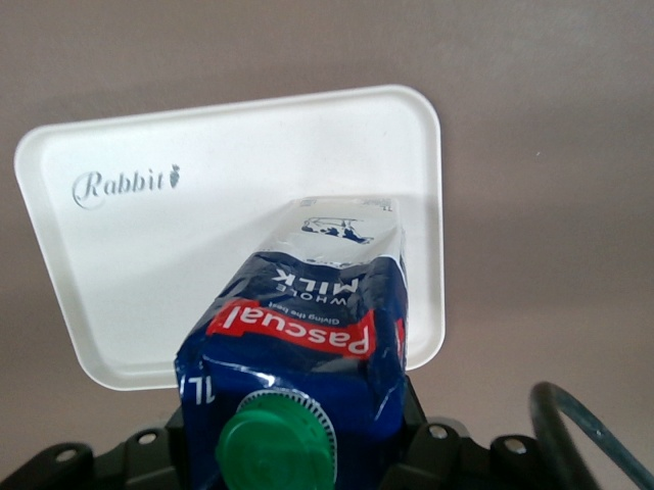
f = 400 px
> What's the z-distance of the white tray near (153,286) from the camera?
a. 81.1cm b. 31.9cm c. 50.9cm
b
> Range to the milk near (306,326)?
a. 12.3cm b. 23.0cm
a
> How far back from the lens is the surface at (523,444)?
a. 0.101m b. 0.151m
a
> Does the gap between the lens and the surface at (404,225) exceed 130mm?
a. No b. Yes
b
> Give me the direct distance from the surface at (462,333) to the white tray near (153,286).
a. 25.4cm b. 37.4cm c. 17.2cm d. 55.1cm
a
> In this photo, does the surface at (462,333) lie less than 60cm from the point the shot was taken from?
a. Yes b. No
a
